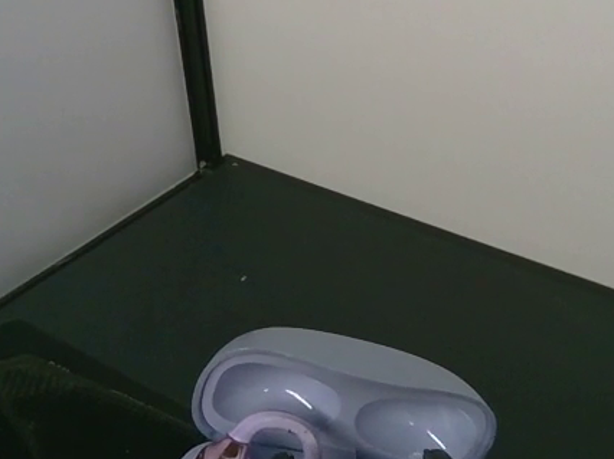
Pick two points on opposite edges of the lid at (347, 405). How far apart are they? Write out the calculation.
Real span ≈ 6.2 cm
Edge pixels: (205, 370), (492, 441)
Apparent span = sqrt((492 - 205)^2 + (441 - 370)^2) = 296 px
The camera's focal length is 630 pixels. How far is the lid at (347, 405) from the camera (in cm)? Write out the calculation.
Distance from the camera = focal length * real span / apparent span = 630 * 6.2 / 296 = 13.2 cm
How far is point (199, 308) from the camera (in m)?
0.66
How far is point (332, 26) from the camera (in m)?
0.76
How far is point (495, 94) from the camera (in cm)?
67.5
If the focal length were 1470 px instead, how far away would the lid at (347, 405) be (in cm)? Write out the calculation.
Distance from the camera = focal length * real span / apparent span = 1470 * 6.2 / 296 = 30.8 cm
